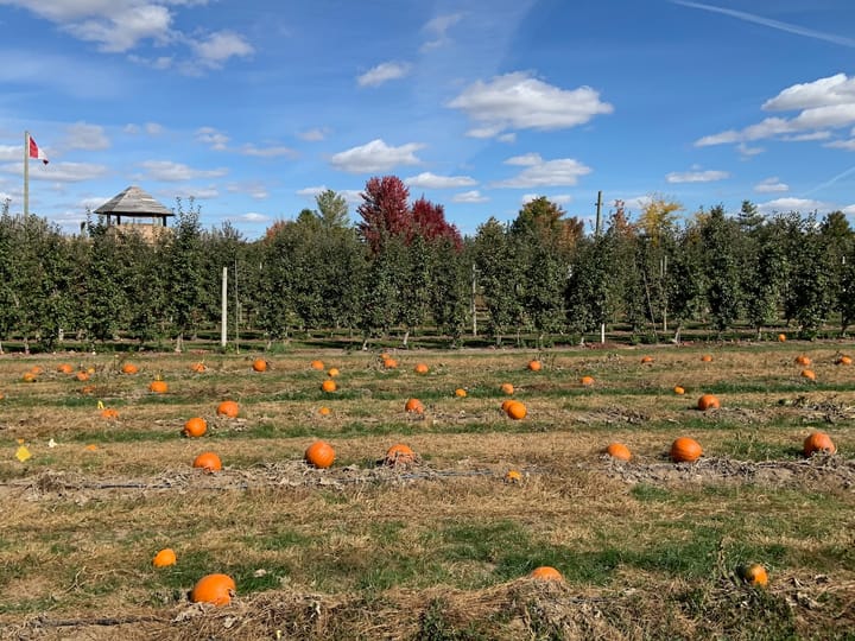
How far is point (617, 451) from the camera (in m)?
8.012
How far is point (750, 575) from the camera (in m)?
4.559
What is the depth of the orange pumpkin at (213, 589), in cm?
446.9
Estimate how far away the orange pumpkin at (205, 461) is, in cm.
750.0
